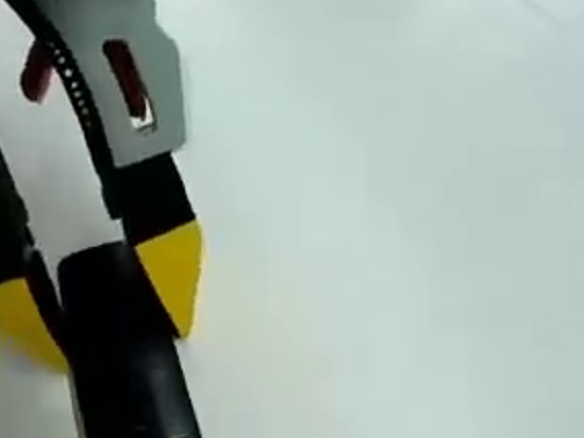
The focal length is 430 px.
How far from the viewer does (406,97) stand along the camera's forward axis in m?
0.260

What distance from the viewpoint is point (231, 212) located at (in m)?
0.195

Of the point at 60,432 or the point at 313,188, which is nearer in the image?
the point at 60,432

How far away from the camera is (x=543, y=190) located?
231 millimetres

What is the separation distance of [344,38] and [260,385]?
0.792ft

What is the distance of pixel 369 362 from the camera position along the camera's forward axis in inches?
6.40

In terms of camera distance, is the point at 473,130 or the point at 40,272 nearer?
the point at 40,272

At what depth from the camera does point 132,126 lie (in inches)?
4.57

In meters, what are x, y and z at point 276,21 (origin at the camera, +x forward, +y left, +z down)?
(0.299, 0.004, -0.145)

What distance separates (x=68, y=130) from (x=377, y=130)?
0.173 meters

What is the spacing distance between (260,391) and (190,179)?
0.344 ft

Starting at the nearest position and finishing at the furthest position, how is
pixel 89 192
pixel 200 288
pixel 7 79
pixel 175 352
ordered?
pixel 175 352
pixel 200 288
pixel 89 192
pixel 7 79

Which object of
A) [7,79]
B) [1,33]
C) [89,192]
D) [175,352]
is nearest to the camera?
[175,352]

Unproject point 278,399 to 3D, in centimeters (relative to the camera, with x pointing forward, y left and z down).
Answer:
(15.0, 0.3, 6.6)

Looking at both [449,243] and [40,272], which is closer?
[40,272]

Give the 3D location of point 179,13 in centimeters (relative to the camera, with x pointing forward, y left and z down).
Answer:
(29.9, 7.7, -15.9)

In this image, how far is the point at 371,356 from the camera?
0.164 metres

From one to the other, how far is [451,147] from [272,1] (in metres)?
0.186

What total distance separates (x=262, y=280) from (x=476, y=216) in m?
0.117

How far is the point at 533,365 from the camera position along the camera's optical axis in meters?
0.169

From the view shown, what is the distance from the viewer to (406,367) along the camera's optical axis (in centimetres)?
16.3

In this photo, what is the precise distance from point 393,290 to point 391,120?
0.108 metres

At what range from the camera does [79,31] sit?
97mm
